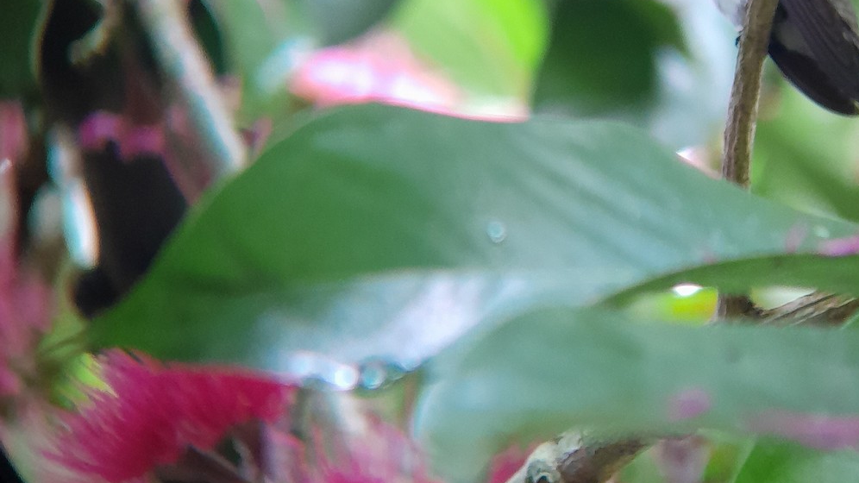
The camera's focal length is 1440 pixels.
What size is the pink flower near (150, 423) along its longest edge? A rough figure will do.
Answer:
Probably 66 mm.
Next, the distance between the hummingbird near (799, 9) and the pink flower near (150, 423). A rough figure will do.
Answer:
Around 199 mm, point to point.
